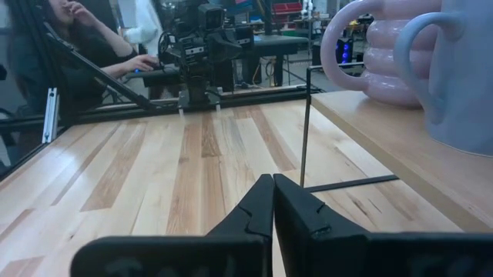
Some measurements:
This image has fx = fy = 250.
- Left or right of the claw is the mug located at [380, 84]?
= right
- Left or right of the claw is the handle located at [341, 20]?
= right
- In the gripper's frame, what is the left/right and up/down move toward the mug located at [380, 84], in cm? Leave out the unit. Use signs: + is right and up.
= 11.8, 2.2
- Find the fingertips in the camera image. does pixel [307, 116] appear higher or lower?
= higher
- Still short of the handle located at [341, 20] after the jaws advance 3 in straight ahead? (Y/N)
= Y
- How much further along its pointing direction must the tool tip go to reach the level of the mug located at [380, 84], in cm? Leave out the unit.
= 15.0
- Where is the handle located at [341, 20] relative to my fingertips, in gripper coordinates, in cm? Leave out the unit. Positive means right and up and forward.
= 7.4, 7.8, 15.3
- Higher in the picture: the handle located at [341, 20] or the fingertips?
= the handle located at [341, 20]
